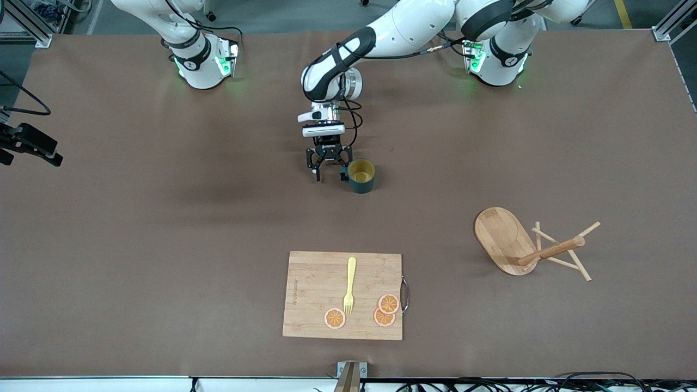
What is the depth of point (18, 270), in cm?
106.2
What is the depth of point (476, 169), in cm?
116.2
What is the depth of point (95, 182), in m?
1.162
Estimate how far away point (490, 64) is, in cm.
122.5
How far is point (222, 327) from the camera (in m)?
1.008
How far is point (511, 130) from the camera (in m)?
1.211
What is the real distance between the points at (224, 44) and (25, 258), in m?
0.941
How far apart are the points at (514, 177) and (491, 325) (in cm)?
47.1
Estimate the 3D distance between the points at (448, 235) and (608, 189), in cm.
53.8
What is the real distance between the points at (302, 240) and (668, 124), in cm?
128.1
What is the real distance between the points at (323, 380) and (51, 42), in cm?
157.2
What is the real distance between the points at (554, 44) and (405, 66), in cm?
56.7
